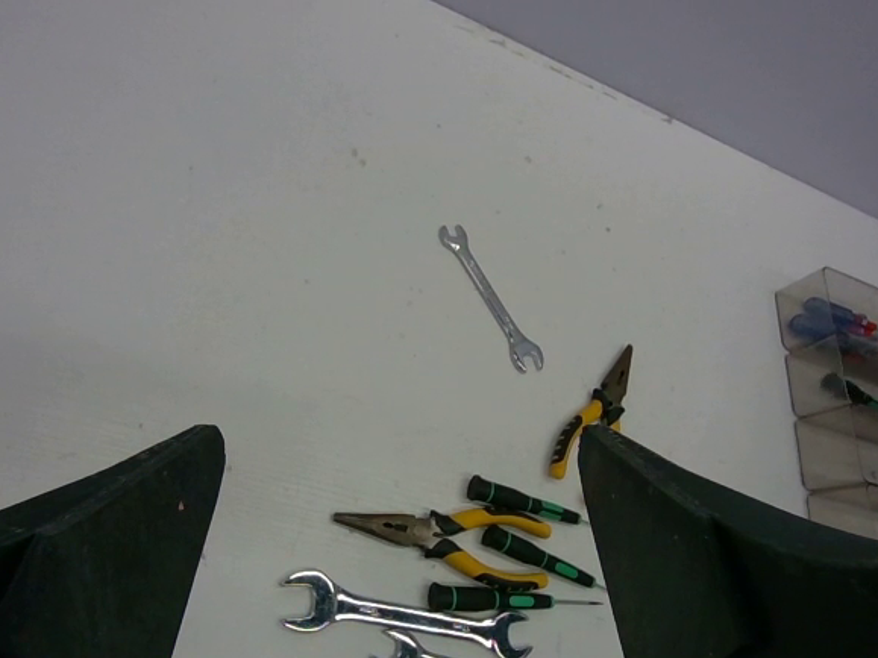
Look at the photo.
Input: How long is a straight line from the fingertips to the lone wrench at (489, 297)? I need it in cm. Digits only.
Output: 37.6
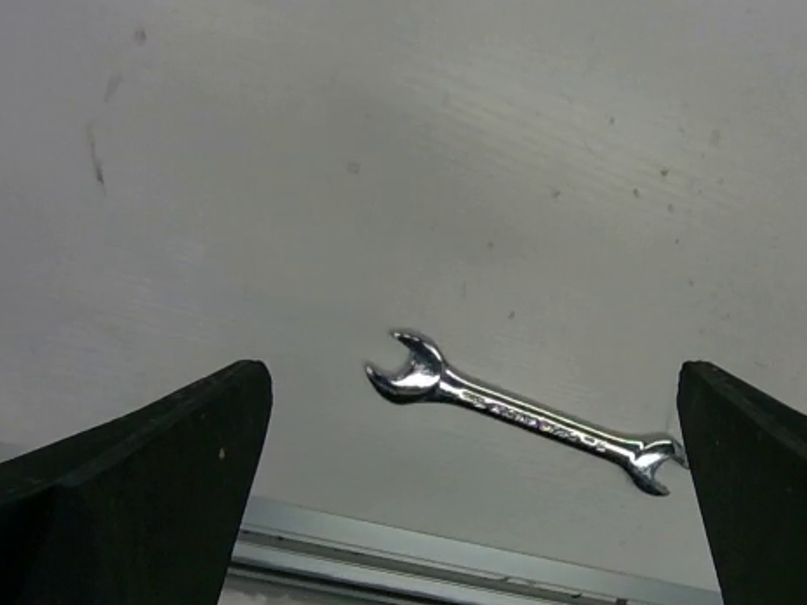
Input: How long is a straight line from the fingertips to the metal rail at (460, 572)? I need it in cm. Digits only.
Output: 19.9
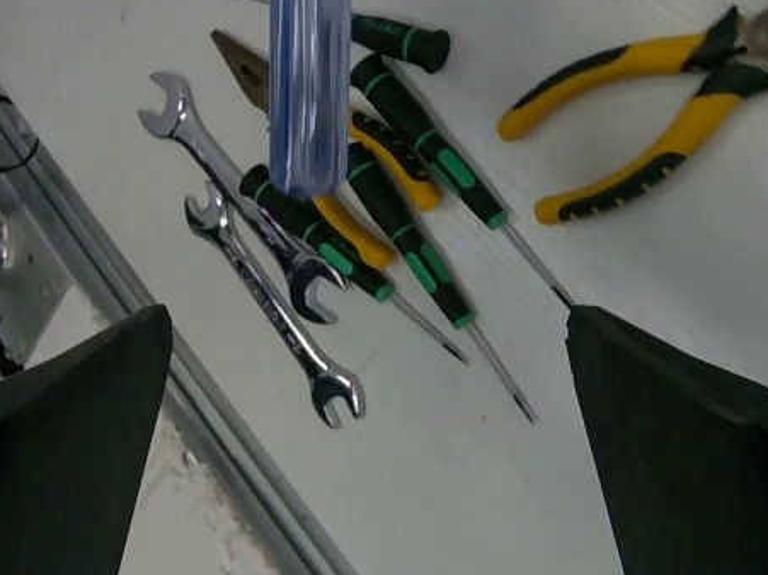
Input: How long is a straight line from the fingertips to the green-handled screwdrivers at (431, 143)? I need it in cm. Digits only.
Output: 15.6
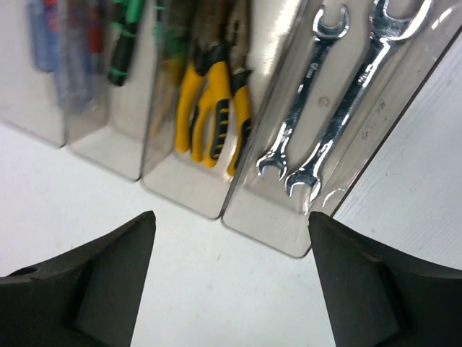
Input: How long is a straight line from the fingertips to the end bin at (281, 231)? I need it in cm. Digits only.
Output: 16.8
